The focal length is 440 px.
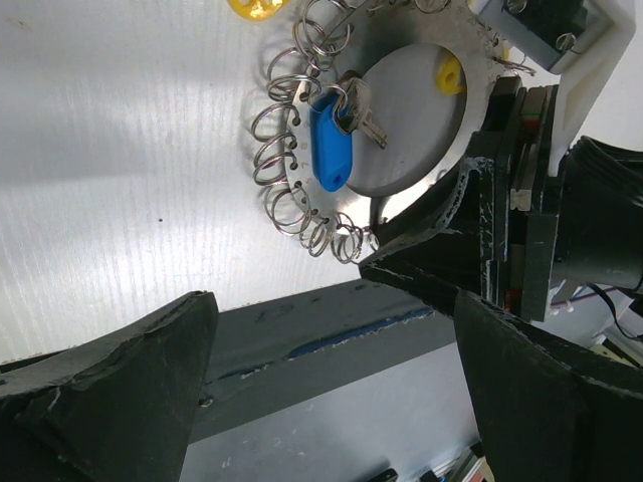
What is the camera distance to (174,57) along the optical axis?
0.553 feet

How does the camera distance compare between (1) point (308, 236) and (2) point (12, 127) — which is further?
(1) point (308, 236)

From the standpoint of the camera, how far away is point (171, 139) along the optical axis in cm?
18.6

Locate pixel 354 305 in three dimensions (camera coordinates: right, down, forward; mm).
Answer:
(25, 48, 324)

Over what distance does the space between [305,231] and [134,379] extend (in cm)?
16.9

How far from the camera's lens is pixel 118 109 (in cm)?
16.9

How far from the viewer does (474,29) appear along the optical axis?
0.228 meters

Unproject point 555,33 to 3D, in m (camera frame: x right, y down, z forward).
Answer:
(0.073, -0.065, 0.133)

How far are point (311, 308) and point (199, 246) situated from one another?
4.10 inches

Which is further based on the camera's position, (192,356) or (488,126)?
(488,126)

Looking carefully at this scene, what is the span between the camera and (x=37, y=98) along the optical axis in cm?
15.4

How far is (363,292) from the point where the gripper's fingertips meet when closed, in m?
0.174

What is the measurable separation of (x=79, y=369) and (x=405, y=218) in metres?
0.188

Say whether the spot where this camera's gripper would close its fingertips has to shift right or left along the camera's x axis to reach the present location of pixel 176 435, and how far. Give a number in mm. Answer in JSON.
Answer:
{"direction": "left", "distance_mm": 42}

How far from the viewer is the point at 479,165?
0.156m

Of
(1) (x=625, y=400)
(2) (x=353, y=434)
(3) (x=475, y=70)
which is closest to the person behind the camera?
(1) (x=625, y=400)

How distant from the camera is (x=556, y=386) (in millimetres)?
77

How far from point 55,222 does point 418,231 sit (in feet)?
0.516

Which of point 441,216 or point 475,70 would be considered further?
point 475,70

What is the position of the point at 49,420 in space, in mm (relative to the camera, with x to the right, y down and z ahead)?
(-41, 27, 66)

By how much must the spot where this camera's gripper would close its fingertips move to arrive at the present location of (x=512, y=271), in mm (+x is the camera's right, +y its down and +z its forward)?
(76, -7, 30)

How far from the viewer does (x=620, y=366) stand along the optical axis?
0.083 meters

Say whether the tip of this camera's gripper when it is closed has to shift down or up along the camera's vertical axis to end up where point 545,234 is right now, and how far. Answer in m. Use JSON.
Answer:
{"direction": "up", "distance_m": 0.022}

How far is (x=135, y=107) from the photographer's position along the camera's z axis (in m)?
0.172

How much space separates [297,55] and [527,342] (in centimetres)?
15.4

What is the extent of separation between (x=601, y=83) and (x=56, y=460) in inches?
6.63

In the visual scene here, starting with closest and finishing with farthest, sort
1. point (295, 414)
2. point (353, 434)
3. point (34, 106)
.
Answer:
1. point (34, 106)
2. point (295, 414)
3. point (353, 434)
